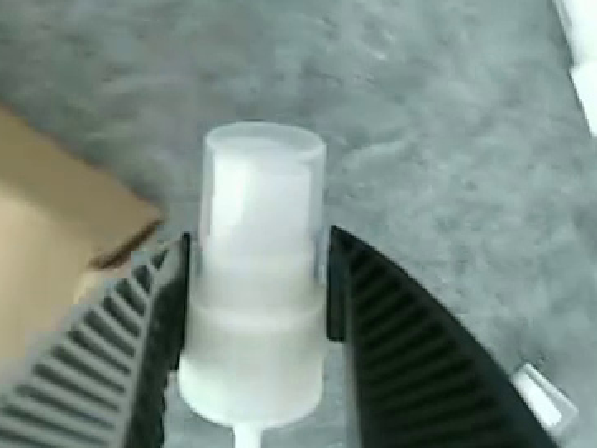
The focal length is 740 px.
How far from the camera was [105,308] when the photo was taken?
0.372ft

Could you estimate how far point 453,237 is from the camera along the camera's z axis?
0.649 feet

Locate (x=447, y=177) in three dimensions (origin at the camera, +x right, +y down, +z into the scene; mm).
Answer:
(39, -12, 195)

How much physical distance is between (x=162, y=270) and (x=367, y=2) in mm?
99

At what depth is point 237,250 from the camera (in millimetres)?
119

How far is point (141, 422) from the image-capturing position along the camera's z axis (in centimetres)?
9.8

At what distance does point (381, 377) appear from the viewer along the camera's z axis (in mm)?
102

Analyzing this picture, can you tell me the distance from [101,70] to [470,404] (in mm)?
143

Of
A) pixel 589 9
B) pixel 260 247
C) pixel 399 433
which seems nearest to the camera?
pixel 399 433

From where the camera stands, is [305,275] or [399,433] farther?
[305,275]

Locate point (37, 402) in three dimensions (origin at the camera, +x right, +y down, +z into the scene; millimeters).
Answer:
(-32, 22, 94)

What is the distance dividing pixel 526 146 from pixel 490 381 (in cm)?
10.8

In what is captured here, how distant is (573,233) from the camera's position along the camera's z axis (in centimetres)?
19.5

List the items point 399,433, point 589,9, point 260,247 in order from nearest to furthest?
point 399,433 → point 260,247 → point 589,9

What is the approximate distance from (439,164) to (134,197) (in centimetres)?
8.1

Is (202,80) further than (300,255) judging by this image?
Yes

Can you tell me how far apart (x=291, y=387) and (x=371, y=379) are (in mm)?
27

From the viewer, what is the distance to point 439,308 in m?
0.113

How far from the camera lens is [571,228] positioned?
19.5cm

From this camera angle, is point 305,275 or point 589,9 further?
point 589,9

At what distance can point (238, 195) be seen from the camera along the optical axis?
0.385 feet

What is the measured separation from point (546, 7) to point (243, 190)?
0.109 metres

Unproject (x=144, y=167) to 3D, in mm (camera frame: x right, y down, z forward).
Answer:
(-42, -15, 202)
